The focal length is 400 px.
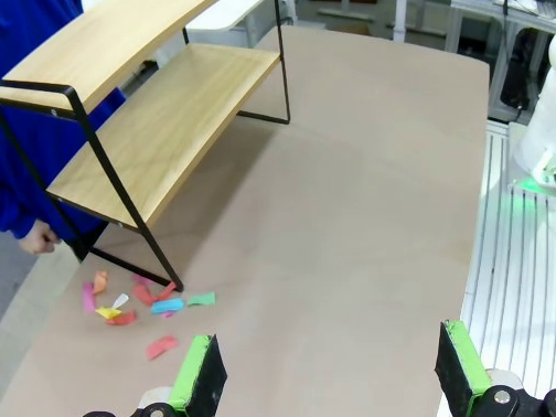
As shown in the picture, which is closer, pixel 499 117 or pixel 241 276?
pixel 241 276

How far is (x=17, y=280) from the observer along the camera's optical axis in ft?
5.415

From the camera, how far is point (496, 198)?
31.97 inches

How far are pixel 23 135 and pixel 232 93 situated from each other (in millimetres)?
429

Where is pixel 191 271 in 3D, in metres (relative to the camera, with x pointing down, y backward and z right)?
(0.097, -0.605, -0.134)

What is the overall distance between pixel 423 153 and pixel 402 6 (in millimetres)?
1495

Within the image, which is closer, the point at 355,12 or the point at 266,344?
the point at 266,344

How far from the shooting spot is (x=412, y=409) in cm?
44.1

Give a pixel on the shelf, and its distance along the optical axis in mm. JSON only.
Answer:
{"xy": [156, 79], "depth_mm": 664}

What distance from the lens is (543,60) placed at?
2.076 metres

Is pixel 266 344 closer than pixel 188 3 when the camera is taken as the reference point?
No

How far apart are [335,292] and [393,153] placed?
303mm

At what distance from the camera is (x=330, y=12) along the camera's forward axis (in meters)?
2.976

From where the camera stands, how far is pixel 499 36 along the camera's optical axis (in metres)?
2.225

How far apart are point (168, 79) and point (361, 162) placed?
0.374m

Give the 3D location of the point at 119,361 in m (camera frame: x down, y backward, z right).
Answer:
(0.218, -0.521, -0.231)

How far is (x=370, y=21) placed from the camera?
9.220ft

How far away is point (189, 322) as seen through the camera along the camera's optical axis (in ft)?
1.810
